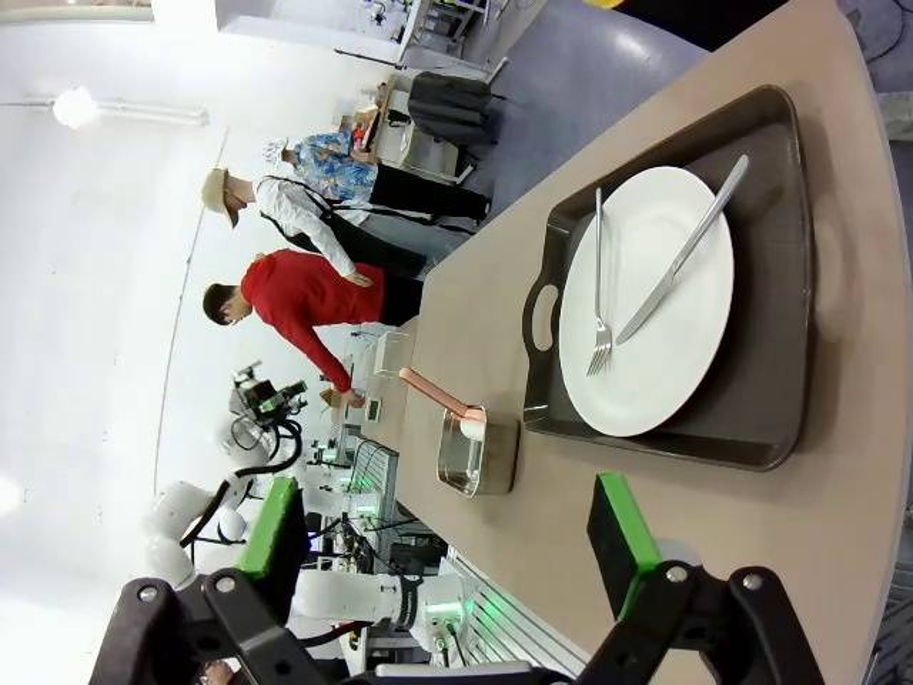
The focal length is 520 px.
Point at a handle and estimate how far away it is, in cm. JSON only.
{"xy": [407, 374], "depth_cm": 70.4}
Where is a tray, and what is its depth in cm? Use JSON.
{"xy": [739, 421], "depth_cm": 34.9}
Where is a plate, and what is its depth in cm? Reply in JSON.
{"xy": [654, 210], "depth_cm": 46.3}
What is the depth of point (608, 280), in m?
0.527
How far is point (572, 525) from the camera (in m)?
0.535
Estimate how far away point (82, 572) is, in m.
3.493
